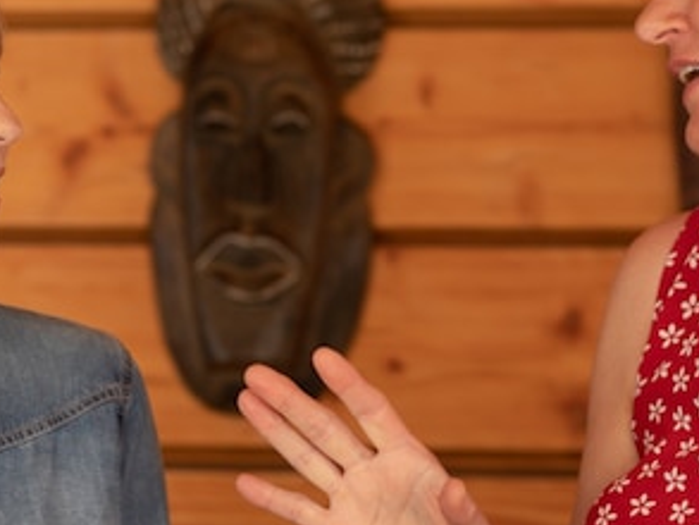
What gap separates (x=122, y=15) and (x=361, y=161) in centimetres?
36

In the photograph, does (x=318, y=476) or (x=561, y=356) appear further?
(x=561, y=356)

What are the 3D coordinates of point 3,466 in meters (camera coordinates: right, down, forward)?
(-0.29, 0.17, 1.60)

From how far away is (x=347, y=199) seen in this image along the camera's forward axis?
91.6 inches

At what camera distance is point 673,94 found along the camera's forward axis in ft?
7.59

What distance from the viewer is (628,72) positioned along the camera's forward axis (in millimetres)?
2334

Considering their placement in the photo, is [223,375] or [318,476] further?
[223,375]

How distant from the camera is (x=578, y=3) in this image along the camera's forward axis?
2340mm

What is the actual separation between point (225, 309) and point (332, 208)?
0.58ft

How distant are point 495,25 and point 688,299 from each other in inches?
30.6

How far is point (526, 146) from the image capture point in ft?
7.73

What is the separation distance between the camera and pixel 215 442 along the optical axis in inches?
94.0

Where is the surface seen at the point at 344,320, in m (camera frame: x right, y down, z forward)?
(-0.01, 0.07, 2.33)

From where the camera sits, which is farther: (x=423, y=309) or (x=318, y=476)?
(x=423, y=309)

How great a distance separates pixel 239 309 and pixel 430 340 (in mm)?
246

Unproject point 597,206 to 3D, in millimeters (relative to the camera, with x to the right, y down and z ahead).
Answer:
(305, -69, 2348)

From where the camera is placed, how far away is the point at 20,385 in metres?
1.65

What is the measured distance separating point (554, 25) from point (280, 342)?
516 mm

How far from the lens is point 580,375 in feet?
7.71

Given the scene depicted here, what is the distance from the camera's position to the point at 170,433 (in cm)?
240

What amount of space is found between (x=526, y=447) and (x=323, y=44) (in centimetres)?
55
